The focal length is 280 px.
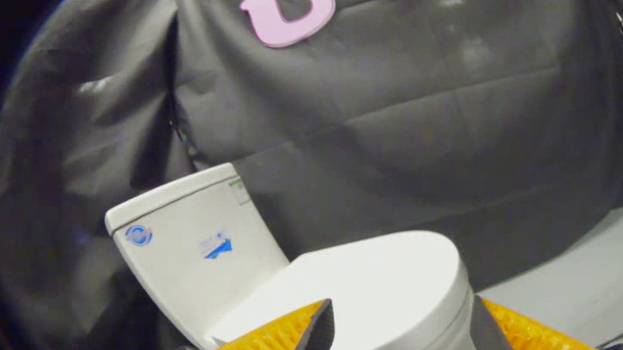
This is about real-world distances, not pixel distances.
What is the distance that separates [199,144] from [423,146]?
0.69 metres

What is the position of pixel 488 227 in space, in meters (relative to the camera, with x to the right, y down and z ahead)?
(0.512, 0.177, 0.692)

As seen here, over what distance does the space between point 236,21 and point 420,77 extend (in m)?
0.63

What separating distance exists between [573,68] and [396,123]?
0.58 m

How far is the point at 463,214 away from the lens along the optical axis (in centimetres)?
70.3

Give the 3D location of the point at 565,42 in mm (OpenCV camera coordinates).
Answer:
(665, -487, 477)

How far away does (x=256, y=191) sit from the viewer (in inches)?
34.41

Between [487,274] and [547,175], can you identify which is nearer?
[547,175]

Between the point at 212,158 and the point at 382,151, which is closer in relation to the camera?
the point at 382,151

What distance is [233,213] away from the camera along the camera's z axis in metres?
0.64

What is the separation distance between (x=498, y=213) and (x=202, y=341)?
84.6cm

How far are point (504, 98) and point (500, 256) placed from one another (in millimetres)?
566

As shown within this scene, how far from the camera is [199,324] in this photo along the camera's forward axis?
44.4 cm

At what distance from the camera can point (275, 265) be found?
0.64 m

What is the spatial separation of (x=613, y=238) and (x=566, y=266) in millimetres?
246

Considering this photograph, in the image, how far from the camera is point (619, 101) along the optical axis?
1.514 feet

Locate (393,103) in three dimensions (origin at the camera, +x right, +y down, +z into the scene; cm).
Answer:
(20.3, -21.9, 69.5)

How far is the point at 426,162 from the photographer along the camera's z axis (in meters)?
0.70

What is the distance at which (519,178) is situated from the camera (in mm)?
633

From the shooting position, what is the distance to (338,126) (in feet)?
2.48

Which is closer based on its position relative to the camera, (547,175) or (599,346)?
(599,346)
